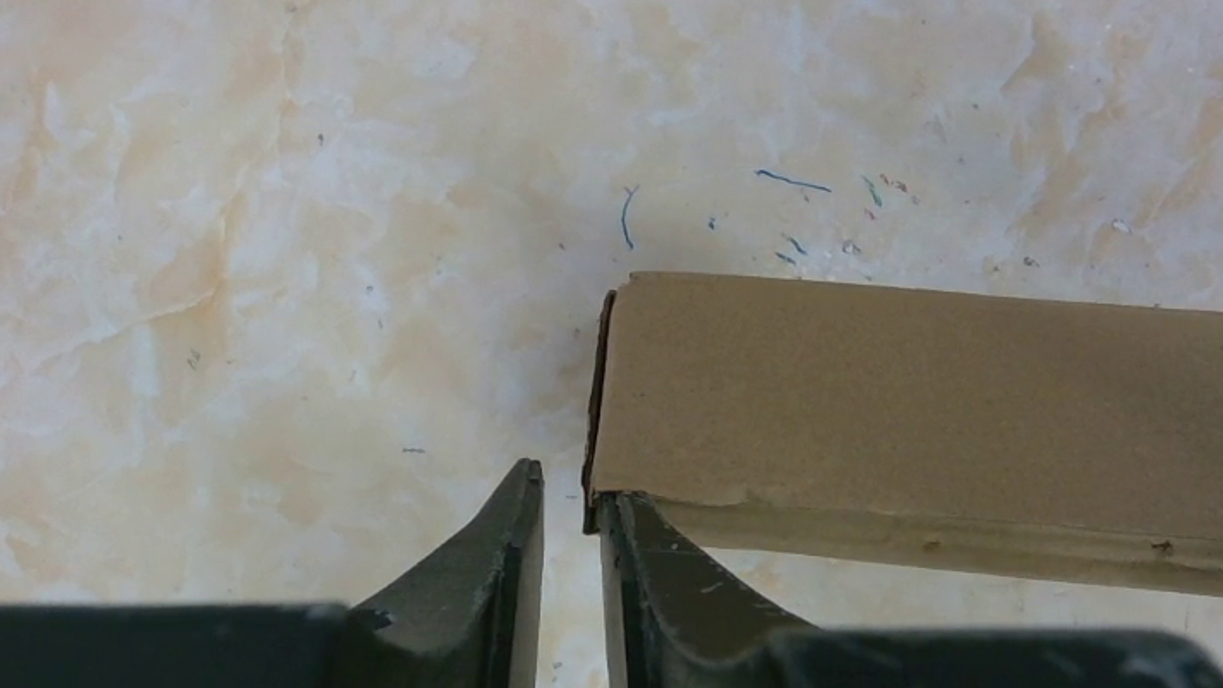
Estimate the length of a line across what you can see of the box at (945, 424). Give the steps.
Physical size ≈ 5.2 cm
Edge pixels: (931, 567), (958, 294)
Size in the image = sqrt((958 - 931)^2 + (567 - 294)^2) = 274 px
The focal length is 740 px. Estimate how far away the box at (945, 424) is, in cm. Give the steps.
Depth = focal length * physical size / size in the image = 740 * 5.2 / 274 = 14.0 cm
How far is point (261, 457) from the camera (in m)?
0.25
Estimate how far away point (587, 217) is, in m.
0.24
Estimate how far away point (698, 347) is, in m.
0.14
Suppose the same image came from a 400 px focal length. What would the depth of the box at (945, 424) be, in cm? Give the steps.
Depth = focal length * physical size / size in the image = 400 * 5.2 / 274 = 7.6 cm
